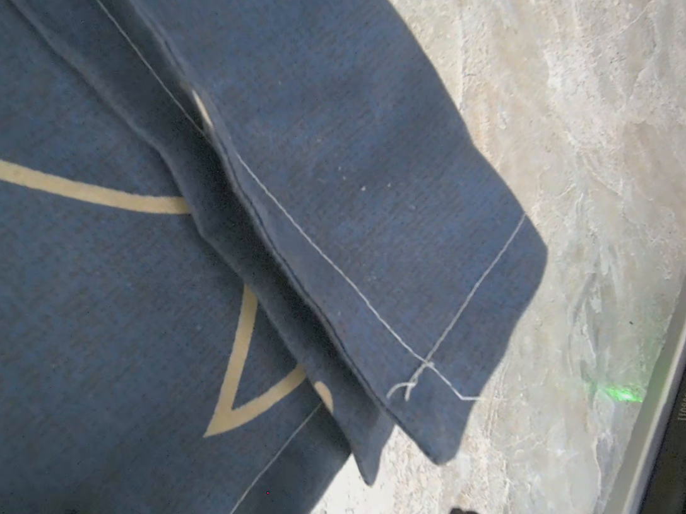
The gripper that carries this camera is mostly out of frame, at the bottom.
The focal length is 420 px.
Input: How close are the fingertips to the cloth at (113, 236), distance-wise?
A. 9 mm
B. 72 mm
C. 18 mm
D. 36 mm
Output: B
